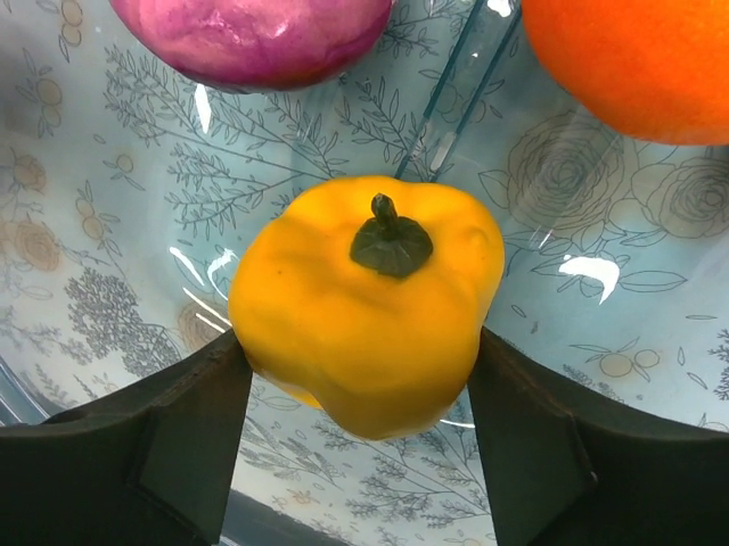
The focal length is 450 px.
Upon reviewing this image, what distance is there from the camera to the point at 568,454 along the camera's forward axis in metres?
0.07

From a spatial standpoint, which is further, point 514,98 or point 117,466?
point 514,98

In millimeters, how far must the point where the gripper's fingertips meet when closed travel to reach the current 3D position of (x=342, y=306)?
46

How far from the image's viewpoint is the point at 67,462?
55 millimetres

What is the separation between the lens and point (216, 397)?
11.0cm

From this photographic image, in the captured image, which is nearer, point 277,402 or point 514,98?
point 514,98

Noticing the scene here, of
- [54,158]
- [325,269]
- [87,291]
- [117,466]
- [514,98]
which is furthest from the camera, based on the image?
[87,291]

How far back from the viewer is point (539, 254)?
16.2cm

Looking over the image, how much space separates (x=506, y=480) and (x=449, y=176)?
0.10 meters

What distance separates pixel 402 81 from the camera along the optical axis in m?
0.15

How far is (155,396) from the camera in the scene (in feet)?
0.28

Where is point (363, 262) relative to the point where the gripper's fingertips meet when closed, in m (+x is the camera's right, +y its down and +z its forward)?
(0.001, -0.023, -0.037)

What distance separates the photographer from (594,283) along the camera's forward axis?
0.16m

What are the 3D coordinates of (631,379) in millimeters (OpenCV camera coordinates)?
(103, 39, 171)

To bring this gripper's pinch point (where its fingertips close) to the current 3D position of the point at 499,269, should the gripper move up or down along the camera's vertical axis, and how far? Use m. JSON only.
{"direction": "up", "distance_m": 0.022}

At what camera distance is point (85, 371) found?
0.26 m

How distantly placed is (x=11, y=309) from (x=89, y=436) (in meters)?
0.26

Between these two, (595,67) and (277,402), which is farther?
(277,402)

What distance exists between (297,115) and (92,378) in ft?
0.67

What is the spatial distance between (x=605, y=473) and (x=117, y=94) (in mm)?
208

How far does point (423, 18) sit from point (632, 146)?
7.8 cm

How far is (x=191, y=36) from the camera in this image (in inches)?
3.85

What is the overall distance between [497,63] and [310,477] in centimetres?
21.8

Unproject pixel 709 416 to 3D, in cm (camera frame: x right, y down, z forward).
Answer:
(13.2, 5.3, 16.9)

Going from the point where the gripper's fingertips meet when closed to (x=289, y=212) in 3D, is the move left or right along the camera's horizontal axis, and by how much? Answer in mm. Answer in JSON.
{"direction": "left", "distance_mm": 21}

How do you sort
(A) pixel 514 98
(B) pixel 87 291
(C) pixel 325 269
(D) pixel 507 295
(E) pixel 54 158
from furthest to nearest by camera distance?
(B) pixel 87 291, (E) pixel 54 158, (D) pixel 507 295, (A) pixel 514 98, (C) pixel 325 269

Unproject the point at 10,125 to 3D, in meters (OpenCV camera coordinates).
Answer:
(-0.163, -0.070, 0.203)
